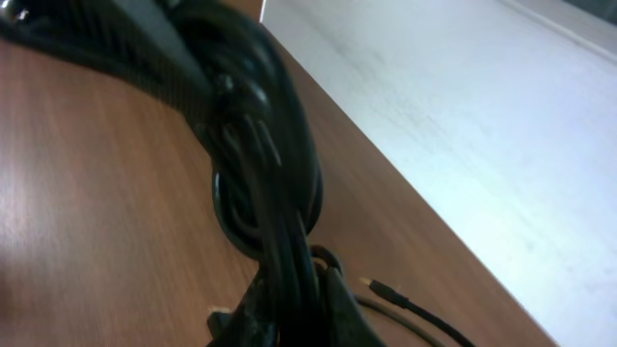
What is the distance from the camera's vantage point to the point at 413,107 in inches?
25.35

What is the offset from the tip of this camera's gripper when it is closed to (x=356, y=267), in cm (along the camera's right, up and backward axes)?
(8.2, -12.2, -41.9)

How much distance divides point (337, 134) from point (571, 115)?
43.0 centimetres

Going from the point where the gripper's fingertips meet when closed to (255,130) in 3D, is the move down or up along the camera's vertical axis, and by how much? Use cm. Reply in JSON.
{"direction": "up", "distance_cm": 4.6}

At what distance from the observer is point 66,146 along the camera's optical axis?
51.5cm

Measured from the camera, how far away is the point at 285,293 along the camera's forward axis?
78mm

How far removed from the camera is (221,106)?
8.5 centimetres

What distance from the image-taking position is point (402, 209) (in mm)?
636

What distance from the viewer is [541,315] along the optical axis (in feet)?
1.724

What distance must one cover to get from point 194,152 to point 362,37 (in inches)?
17.78

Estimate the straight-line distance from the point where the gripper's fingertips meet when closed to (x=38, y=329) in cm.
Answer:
41.6

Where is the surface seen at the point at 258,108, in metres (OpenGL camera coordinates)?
(-0.013, 0.017, -0.083)

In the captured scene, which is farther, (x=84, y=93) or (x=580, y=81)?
(x=84, y=93)

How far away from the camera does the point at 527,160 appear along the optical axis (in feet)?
1.616

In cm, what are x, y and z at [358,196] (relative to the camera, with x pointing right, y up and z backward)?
(10.4, -4.8, -62.7)

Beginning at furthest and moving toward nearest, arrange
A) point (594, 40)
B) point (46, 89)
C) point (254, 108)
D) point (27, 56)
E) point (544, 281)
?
point (27, 56)
point (46, 89)
point (544, 281)
point (594, 40)
point (254, 108)

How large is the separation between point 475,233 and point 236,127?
62.4 centimetres

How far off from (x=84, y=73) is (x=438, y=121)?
724 millimetres

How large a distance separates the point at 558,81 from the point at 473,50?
13.6 cm

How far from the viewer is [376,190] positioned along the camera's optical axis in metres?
0.652

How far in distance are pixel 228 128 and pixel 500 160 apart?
22.16 inches

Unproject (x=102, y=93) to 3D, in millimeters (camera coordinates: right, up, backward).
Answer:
(-407, 158, -621)

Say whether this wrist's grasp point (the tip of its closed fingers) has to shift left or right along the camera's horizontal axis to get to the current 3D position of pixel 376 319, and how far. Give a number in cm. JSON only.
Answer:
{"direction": "right", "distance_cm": 10.5}

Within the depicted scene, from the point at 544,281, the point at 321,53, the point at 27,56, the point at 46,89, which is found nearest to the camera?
the point at 544,281

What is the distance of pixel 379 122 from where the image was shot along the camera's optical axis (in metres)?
0.726

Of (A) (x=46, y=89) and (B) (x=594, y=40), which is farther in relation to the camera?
(A) (x=46, y=89)
